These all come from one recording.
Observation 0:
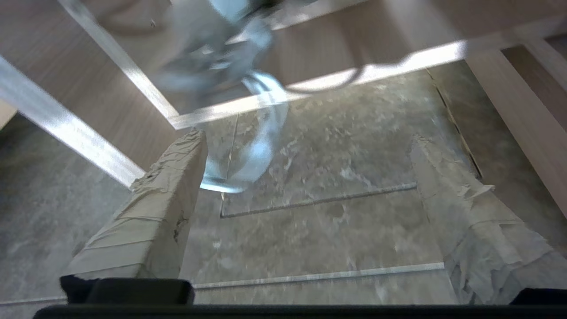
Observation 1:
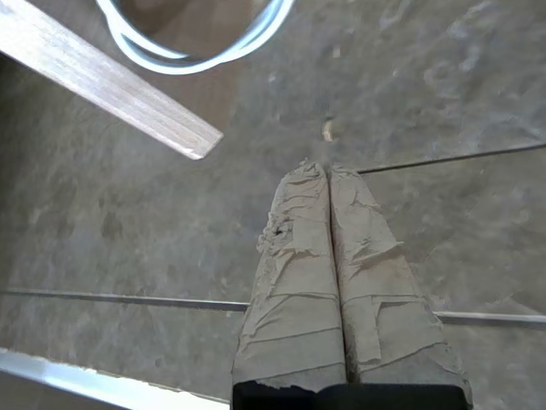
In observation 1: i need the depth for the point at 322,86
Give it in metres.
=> about 0.317 metres
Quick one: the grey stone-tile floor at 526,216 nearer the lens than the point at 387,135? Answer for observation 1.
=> yes
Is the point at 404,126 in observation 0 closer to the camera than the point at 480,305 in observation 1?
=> no
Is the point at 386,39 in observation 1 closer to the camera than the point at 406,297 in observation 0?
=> no
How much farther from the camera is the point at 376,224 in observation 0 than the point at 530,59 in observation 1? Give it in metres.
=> 0.067 metres
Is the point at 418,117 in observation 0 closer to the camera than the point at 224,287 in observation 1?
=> no
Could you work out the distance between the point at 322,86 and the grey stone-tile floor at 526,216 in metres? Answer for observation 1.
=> about 0.170 metres
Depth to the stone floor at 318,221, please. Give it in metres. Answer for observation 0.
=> about 0.321 metres
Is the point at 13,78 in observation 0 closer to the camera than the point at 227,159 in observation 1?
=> yes
